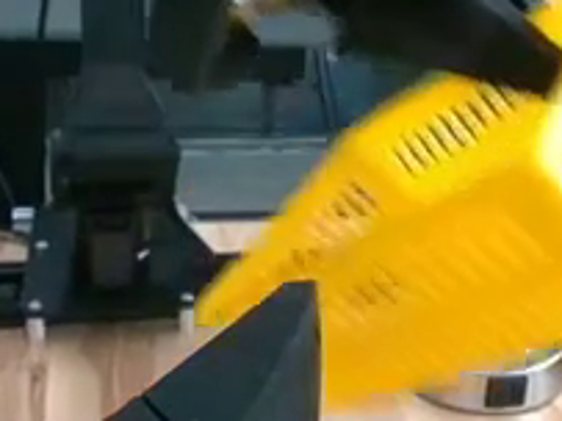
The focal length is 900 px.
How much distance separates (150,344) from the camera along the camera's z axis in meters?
0.662

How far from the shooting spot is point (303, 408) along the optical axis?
89mm

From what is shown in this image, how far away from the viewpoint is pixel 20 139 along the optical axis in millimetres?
1025

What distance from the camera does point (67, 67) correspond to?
0.995m

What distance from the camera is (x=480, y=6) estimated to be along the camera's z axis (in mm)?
259

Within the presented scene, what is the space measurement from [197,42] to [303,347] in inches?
7.85

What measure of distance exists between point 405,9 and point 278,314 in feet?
0.606

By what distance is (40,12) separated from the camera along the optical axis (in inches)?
43.07

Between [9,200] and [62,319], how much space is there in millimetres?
397

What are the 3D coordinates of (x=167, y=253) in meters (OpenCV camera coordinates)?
(-0.088, 0.033, 0.739)

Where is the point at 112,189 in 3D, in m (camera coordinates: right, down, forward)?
(-0.119, -0.016, 0.667)

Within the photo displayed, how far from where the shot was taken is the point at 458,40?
0.265 metres

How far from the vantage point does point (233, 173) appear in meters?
3.430

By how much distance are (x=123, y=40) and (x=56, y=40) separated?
38.0 cm

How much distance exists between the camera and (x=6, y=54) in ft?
3.261

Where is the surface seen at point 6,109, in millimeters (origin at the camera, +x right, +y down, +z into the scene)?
(-296, -112, 1017)
